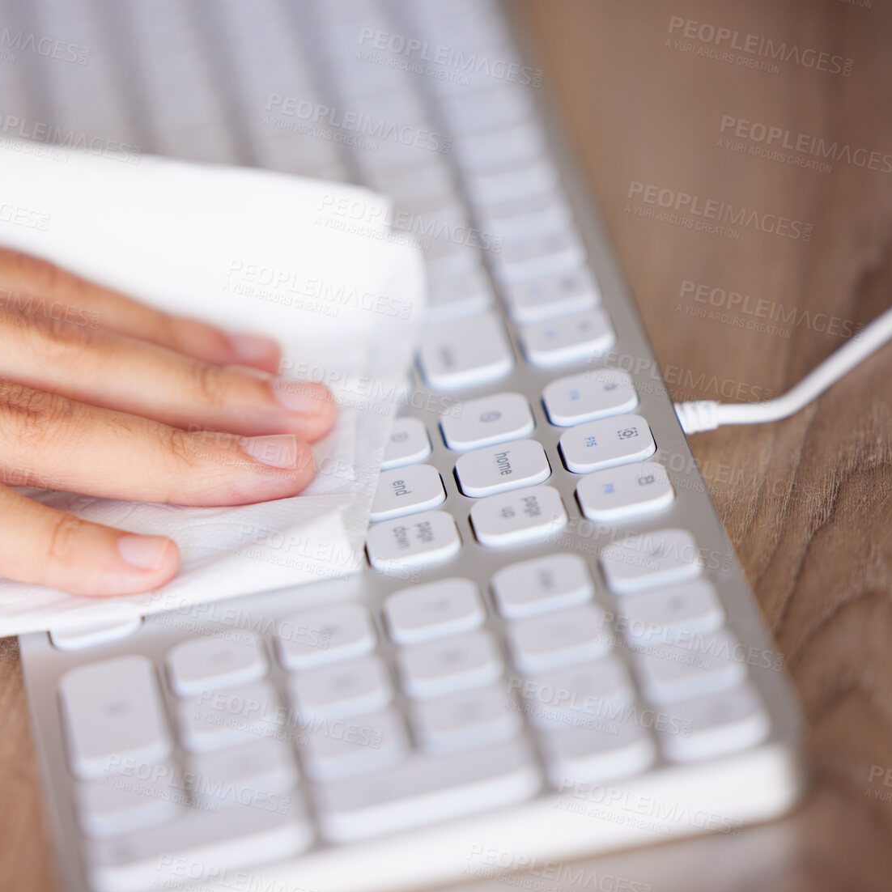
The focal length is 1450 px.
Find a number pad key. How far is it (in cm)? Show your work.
Position in the image: (113, 715)
Endpoints: (104, 774), (116, 659)
Apparent size = √((116 − 104)² + (774 − 659)²) = 116 px
Real size ≈ 1.9 cm
Distance = focal length × real size ÷ apparent size = 1450 × 1.9 ÷ 116 = 23.8 cm
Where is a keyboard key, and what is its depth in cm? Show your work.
Position in the image: (426, 791)
Endpoints: (319, 816), (535, 766)
Apparent size = √((535 − 319)² + (816 − 766)²) = 222 px
Real size ≈ 3.5 cm
Distance = focal length × real size ÷ apparent size = 1450 × 3.5 ÷ 222 = 22.9 cm
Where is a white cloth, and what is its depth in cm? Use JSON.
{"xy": [167, 268], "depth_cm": 29.6}
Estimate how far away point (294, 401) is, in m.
0.277
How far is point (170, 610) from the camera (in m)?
0.250
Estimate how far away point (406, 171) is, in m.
0.316
